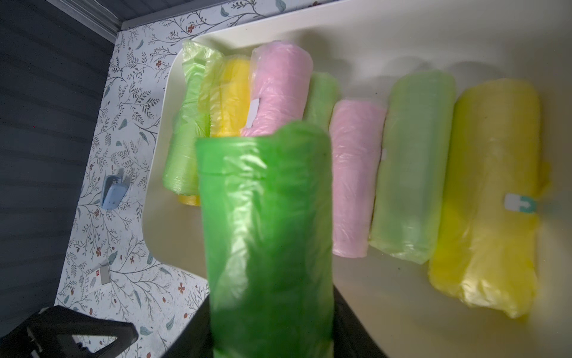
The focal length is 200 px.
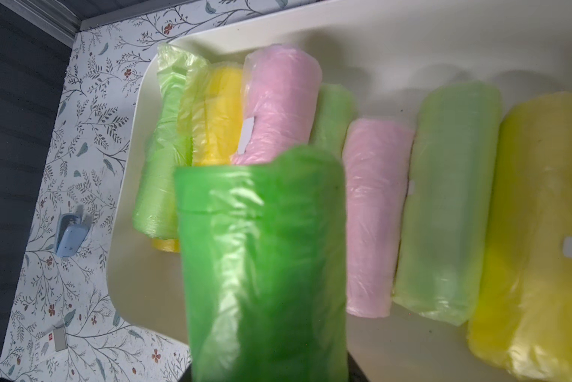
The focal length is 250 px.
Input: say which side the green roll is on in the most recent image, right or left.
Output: right
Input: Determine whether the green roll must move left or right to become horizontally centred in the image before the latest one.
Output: left
